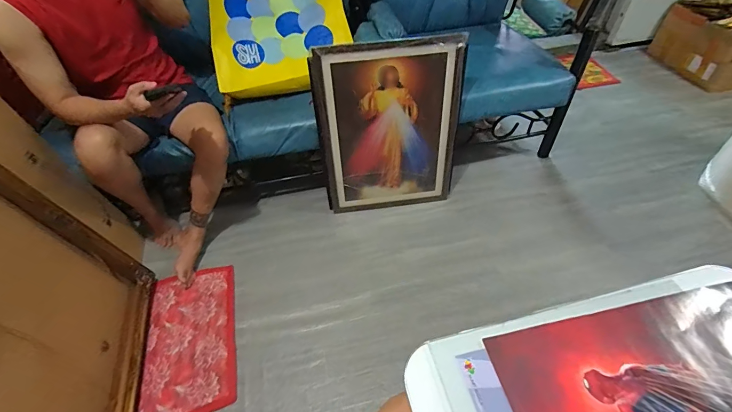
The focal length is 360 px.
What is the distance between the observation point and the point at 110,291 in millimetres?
1133

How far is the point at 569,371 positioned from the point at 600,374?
35 mm

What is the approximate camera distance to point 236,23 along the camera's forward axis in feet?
4.295

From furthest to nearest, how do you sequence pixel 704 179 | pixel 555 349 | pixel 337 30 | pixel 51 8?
pixel 704 179 > pixel 337 30 > pixel 51 8 > pixel 555 349

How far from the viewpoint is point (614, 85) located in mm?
1997

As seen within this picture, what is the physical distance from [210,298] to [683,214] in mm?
1781

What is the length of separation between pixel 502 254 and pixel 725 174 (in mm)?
923

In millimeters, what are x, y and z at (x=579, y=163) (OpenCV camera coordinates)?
(954, -190, 1633)

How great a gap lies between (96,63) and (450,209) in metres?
1.276

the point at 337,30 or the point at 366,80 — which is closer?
the point at 366,80

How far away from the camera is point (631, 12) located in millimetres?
2136

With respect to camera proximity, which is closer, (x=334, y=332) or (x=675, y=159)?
(x=334, y=332)

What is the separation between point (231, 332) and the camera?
1.156 meters

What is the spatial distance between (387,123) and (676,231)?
1.142 meters

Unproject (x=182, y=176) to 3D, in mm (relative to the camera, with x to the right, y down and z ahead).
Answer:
(-672, -109, 1338)

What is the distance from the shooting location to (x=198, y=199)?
1.223m

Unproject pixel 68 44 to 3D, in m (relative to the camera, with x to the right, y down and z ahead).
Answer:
(-0.807, -0.439, 0.988)

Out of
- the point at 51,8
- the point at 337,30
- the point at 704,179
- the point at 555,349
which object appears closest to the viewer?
the point at 555,349

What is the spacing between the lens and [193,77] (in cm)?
138.0

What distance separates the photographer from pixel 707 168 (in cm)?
150.2

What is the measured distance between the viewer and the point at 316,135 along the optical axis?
1.276 metres

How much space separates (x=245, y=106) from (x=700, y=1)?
8.153 ft

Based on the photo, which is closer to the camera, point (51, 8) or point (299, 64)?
point (51, 8)
